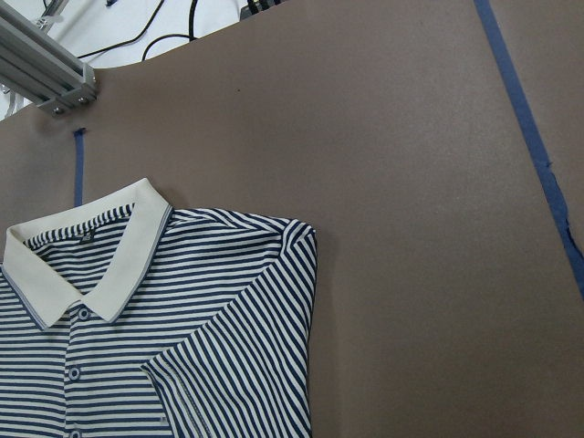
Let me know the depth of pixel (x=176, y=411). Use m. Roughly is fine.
0.32 meters.
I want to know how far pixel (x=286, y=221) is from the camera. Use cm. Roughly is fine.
33 centimeters.
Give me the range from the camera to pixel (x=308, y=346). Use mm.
305 millimeters.
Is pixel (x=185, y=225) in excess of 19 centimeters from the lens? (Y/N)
Y.
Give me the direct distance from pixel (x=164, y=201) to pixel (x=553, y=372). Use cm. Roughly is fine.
31 centimeters.
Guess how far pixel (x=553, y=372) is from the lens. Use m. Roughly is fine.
0.25 meters.
